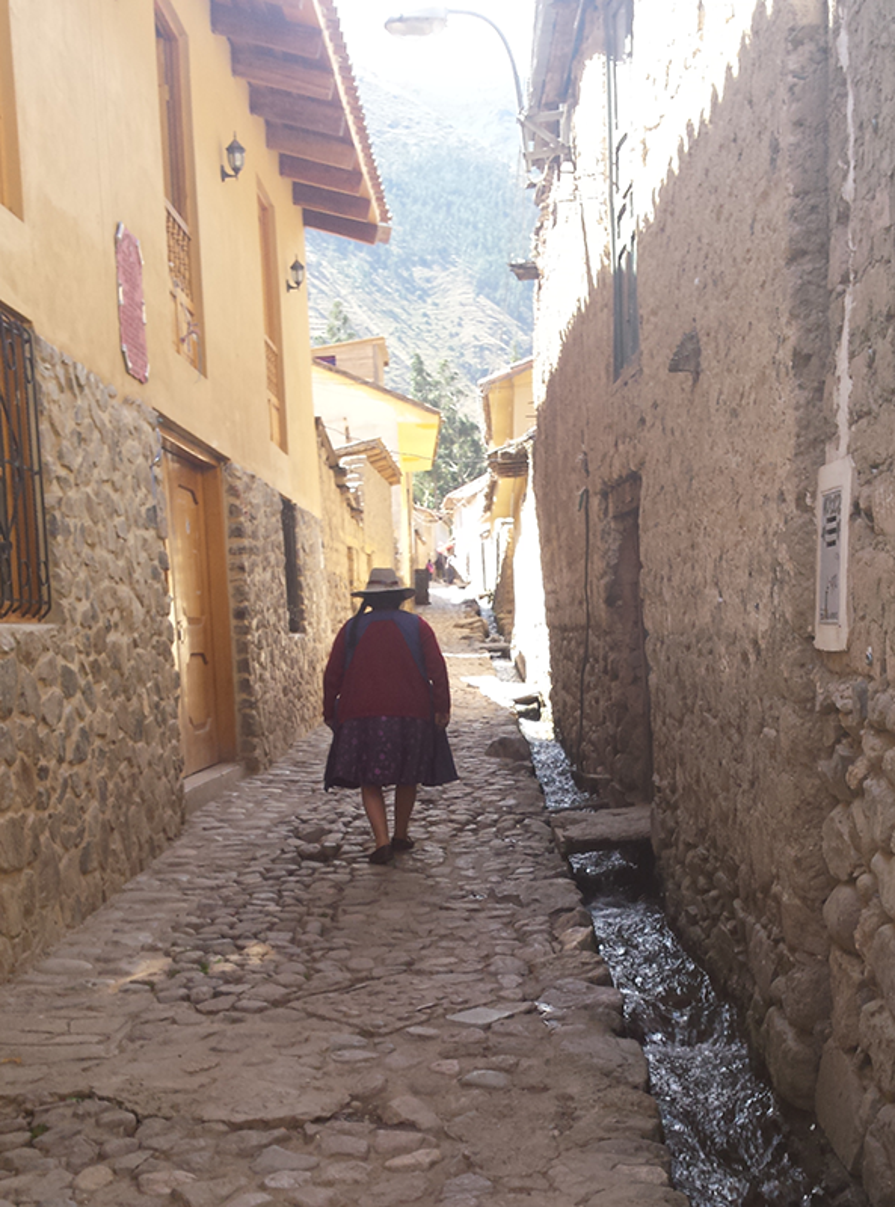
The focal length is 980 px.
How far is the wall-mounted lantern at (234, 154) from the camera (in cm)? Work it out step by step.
Endpoints: (236, 133), (222, 181)
True size ≈ 40.6 cm
Apparent size = √((236 - 222)² + (181 - 133)²) = 50 px
Distance = focal length · true size / apparent size = 980 · 40.6 / 50 = 795.8 cm
